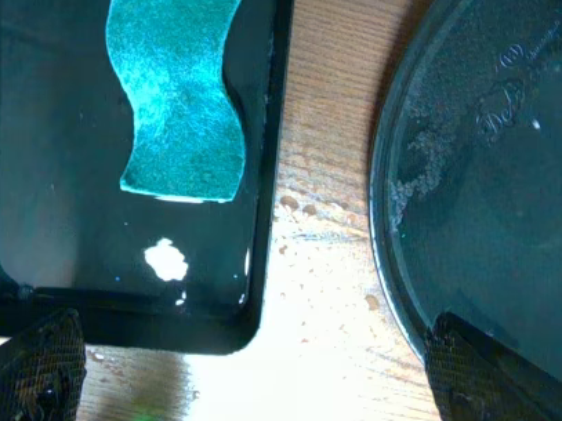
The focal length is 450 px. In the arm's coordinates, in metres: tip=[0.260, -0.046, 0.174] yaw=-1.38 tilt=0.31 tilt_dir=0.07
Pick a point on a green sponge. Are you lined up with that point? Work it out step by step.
Green sponge: at (167, 24)
Where the gripper would land: (243, 186)
Offset right in the image ≈ -0.040 m
Offset up in the image ≈ 0.090 m
Image right, in the arm's axes = (cos(yaw), sin(yaw)) = (cos(-1.38), sin(-1.38)) = (0.190, -0.982)
Image up, in the arm's axes = (-sin(yaw), cos(yaw)) = (0.982, 0.190)
Move = offset right × image right + offset up × image up = -0.040 × (0.190, -0.982) + 0.090 × (0.982, 0.190) = (0.081, 0.056) m
Target = tip + move = (0.260, -0.046) + (0.081, 0.056) = (0.341, 0.010) m
Length of the move = √(0.081² + 0.056²) = 0.098 m
Lined up (within 0.02 m)? 0.098 ≥ 0.02, so no
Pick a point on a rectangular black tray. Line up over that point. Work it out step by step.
Rectangular black tray: at (39, 236)
Where the gripper would land: (243, 186)
Offset right in the image ≈ -0.129 m
Offset up in the image ≈ -0.033 m
Image right, in the arm's axes = (cos(yaw), sin(yaw)) = (cos(-1.38), sin(-1.38)) = (0.190, -0.982)
Image up, in the arm's axes = (-sin(yaw), cos(yaw)) = (0.982, 0.190)
Move = offset right × image right + offset up × image up = -0.129 × (0.190, -0.982) + (-0.033) × (0.982, 0.190) = (-0.057, 0.120) m
Target = tip + move = (0.260, -0.046) + (-0.057, 0.120) = (0.203, 0.074) m
Length of the move = √((-0.057)² + 0.120²) = 0.133 m
Lined up before moving (within 0.02 m)? 0.133 ≥ 0.02, so no
